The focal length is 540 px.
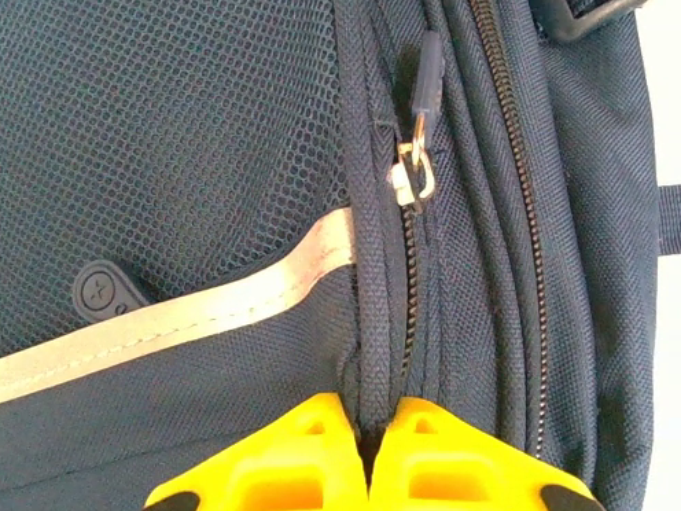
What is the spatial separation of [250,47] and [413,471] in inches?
3.61

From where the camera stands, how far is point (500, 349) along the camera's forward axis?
113 millimetres

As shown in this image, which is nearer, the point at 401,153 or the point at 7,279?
the point at 401,153

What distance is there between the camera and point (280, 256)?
11.1cm

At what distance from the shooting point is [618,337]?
0.129 m

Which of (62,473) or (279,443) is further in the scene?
(62,473)

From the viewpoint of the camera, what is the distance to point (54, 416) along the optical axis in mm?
133

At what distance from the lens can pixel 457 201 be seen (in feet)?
0.384

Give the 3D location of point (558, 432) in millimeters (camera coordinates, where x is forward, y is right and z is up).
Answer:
(124, 50, -41)

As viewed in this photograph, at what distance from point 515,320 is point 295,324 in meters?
0.046

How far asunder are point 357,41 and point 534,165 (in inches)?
1.96

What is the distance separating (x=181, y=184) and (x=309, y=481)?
0.075 meters

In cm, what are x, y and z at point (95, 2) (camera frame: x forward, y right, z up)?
(12.7, -5.8, 6.0)

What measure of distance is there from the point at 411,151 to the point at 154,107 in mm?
64

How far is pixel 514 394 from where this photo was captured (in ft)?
0.368

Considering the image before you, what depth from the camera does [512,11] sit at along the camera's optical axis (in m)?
0.122

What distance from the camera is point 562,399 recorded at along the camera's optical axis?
12.2 centimetres

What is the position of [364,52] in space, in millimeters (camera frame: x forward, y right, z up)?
(100, 5, 38)

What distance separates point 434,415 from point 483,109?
0.221 ft

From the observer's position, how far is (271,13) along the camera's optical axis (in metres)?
0.114

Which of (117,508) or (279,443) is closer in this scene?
(279,443)
